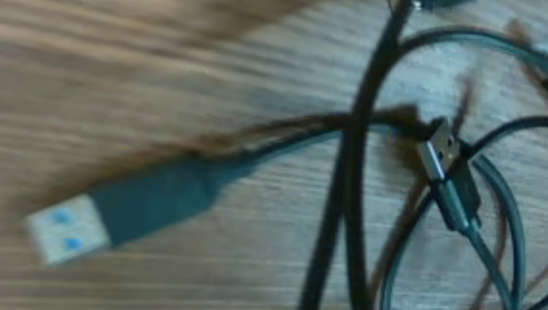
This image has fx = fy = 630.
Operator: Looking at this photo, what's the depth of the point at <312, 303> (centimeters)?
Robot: 18cm
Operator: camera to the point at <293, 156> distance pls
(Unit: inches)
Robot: 6in
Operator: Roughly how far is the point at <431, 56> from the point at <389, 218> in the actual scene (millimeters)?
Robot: 48mm
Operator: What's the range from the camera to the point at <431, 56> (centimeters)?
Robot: 16cm
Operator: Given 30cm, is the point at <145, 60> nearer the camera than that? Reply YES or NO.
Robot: YES
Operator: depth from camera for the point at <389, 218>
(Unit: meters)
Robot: 0.18m
